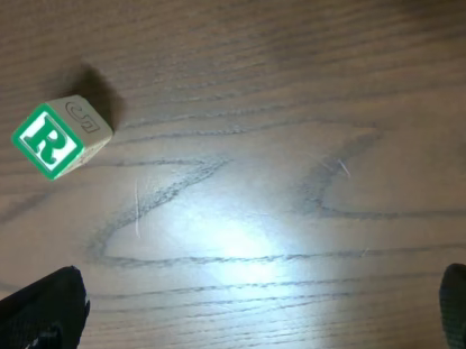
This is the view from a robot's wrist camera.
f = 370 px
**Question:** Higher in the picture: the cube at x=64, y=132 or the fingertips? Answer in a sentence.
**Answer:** The cube at x=64, y=132 is higher in the picture.

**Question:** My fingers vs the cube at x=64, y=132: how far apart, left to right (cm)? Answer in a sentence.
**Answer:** The side-to-side move that centers the gripper on the cube at x=64, y=132 is 9.4 cm to the left.

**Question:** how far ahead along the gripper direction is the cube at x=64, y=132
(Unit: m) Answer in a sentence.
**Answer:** Measured along the approach axis, the fingertips are short of the cube at x=64, y=132 by 0.093 m.

